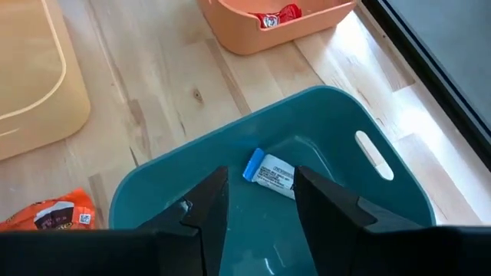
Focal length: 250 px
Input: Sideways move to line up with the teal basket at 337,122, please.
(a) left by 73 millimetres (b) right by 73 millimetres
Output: (b) right by 73 millimetres
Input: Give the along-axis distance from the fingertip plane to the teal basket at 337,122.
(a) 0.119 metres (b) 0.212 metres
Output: (a) 0.119 metres
